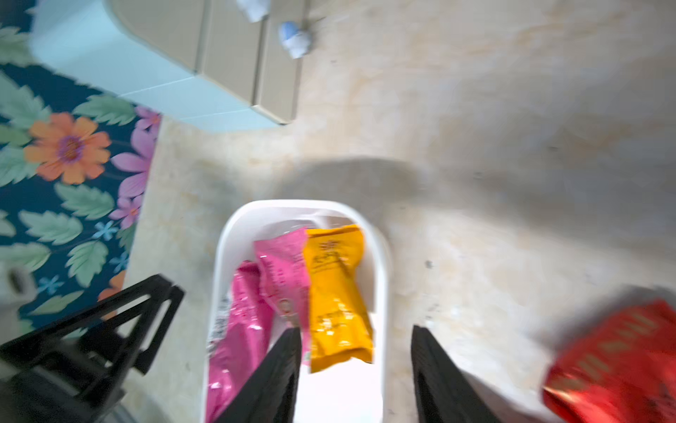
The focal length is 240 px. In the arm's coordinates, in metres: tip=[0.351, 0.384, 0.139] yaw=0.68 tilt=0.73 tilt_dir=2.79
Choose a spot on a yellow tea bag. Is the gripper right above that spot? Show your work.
Yellow tea bag: pixel (341, 332)
Where the gripper would land: (382, 309)
Error right in the picture ≈ -0.036 m
Error up in the picture ≈ -0.022 m
Picture right, in the arm's axes = (cos(yaw), sin(yaw)) = (cos(0.68), sin(0.68)) = (0.778, 0.629)
Picture up, in the arm's axes = (-sin(yaw), cos(yaw)) = (-0.629, 0.778)
Move = error right * picture right + error up * picture up = -0.036 * (0.778, 0.629) + (-0.022) * (-0.629, 0.778) = (-0.014, -0.040) m
Target = tip + move = (0.351, 0.384) + (-0.014, -0.040) = (0.337, 0.344) m
Distance to move = sqrt((-0.014)^2 + (-0.040)^2) = 0.042 m
Lined up (within 0.02 m)? 0.042 >= 0.02, so no
